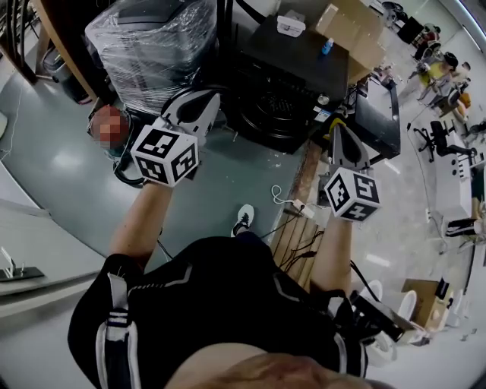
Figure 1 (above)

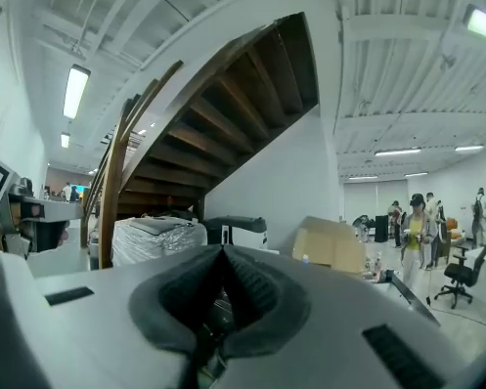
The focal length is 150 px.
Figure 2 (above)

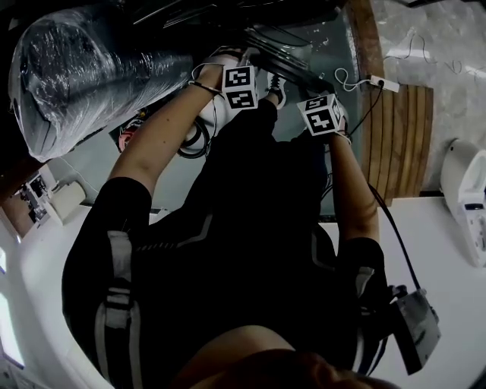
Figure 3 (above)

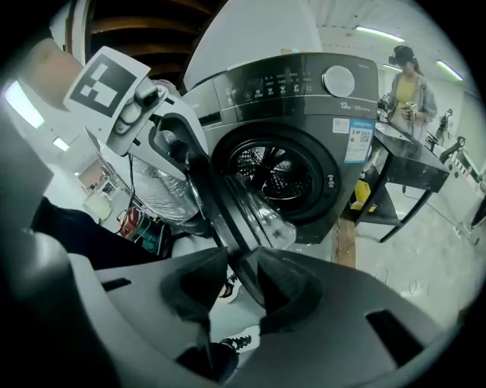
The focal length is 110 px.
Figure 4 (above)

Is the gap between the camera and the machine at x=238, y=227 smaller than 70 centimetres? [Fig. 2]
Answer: no
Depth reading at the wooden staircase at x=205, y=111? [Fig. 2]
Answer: about 99.5 centimetres
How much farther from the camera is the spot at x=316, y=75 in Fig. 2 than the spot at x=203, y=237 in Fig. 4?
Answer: 19.2 centimetres
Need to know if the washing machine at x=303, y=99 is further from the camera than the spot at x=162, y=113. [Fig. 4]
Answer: yes
